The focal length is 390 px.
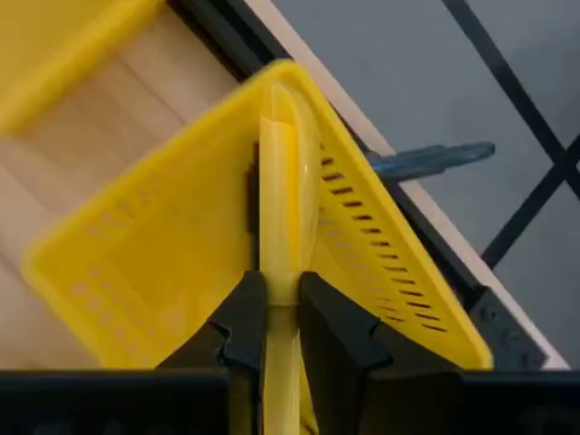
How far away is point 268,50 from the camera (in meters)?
0.175

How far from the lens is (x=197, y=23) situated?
0.174m

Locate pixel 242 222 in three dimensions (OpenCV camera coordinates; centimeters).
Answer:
(-2.3, 0.3, 18.3)

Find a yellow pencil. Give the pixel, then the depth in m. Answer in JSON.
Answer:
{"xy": [280, 181], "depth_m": 0.110}

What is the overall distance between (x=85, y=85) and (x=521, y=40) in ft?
5.121

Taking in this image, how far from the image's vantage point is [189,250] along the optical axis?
0.175 meters

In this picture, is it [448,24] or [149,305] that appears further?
[448,24]

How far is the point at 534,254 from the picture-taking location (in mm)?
1417

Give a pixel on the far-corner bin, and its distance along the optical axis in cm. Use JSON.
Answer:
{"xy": [167, 242], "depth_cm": 17.2}

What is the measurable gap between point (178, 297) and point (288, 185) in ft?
0.306

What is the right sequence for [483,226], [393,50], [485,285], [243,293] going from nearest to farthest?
[243,293], [485,285], [393,50], [483,226]

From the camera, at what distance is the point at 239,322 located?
0.242 ft

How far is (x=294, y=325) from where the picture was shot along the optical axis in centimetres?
10.5

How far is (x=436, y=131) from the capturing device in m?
1.254

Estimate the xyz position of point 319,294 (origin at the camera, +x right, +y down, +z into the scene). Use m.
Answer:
(0.007, 0.018, 0.091)

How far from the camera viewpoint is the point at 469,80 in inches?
50.99

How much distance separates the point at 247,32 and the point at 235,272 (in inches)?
4.27

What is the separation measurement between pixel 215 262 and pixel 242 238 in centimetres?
1.7

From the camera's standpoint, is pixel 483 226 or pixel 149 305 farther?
pixel 483 226
